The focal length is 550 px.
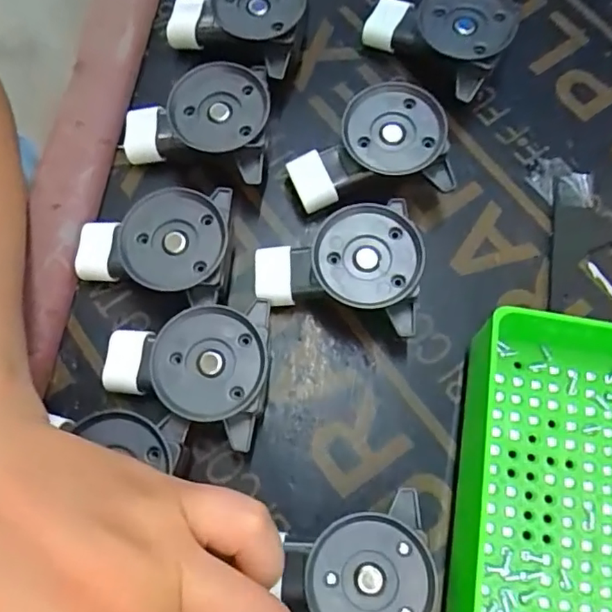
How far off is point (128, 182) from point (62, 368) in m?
0.091

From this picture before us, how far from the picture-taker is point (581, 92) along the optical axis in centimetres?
27.5

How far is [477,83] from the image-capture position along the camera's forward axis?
25.3 cm

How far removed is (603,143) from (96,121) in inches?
9.30

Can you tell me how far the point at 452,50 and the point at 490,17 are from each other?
0.027 m

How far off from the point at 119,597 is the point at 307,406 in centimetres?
11.1

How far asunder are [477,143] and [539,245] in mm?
55

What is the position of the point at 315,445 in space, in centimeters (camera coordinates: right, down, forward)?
(0.4, 5.6, 21.8)

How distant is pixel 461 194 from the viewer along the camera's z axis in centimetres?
25.5

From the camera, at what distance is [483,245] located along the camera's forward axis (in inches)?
9.73

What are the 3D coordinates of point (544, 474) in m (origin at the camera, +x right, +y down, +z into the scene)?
(0.089, 0.063, 0.205)

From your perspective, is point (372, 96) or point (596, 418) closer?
point (596, 418)

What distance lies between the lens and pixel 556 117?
270 mm

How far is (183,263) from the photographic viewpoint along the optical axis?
0.214 m

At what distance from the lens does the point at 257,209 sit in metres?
0.252

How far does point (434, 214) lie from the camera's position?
0.255m

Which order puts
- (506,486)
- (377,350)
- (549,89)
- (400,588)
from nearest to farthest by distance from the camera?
(400,588) < (506,486) < (377,350) < (549,89)

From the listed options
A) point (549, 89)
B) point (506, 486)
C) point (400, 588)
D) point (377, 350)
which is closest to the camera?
point (400, 588)

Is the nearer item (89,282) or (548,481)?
(548,481)

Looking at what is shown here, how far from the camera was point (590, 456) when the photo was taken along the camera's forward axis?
0.681 ft

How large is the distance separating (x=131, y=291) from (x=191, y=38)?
0.127 meters

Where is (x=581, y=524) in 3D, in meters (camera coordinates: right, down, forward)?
(0.100, 0.080, 0.199)

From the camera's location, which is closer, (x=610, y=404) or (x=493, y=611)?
(x=493, y=611)
